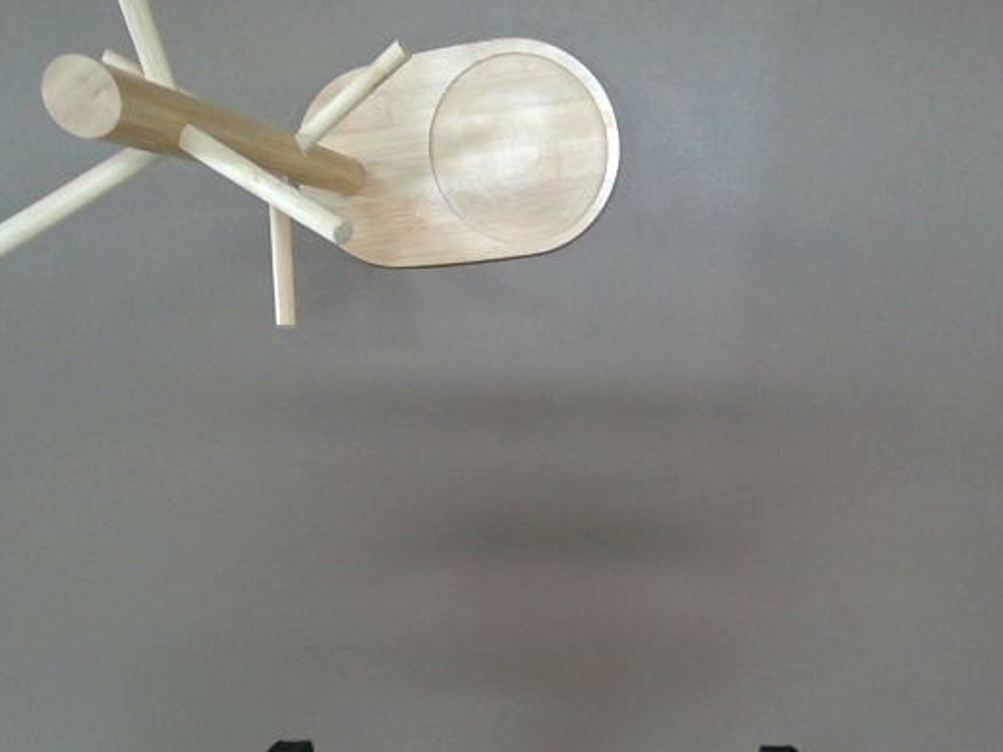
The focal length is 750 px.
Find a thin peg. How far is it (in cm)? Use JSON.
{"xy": [198, 144], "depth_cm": 27.8}
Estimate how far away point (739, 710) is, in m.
0.646
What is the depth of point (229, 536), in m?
0.596
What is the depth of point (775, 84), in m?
0.497
